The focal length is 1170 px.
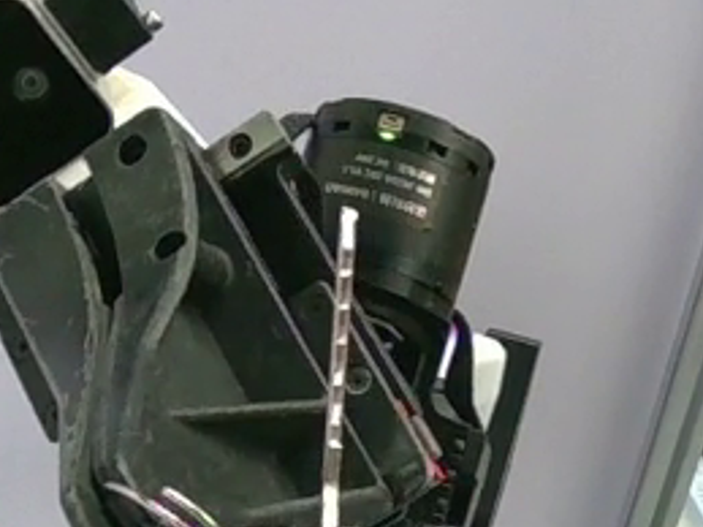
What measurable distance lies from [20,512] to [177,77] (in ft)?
1.023

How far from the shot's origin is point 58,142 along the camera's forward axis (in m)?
0.286

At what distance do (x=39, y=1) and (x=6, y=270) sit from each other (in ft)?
0.233

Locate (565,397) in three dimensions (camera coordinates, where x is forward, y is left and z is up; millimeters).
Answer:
(759, -140, -89)

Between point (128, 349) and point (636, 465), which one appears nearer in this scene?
point (128, 349)

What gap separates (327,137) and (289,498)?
145mm

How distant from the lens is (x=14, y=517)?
77.4cm

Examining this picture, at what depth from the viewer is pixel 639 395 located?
2.499 ft

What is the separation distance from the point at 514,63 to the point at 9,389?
14.64 inches

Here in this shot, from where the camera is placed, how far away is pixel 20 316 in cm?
23.7

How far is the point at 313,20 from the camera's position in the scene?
0.676 metres

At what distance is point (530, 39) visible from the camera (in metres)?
0.684

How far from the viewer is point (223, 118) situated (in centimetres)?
69.0

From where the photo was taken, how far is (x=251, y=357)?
0.239m

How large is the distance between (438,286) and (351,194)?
0.036 m

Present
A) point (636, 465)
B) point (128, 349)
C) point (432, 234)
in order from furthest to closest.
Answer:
point (636, 465), point (432, 234), point (128, 349)

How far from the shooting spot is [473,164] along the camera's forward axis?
0.341 meters

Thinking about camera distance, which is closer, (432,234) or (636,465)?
(432,234)

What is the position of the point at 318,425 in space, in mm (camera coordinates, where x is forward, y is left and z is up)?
(228, 6, -32)

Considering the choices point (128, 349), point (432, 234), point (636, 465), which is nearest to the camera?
point (128, 349)

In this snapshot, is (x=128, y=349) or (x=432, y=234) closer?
(x=128, y=349)

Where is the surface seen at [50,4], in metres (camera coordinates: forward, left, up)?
(0.284, 0.071, 0.060)

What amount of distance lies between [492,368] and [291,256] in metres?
0.343
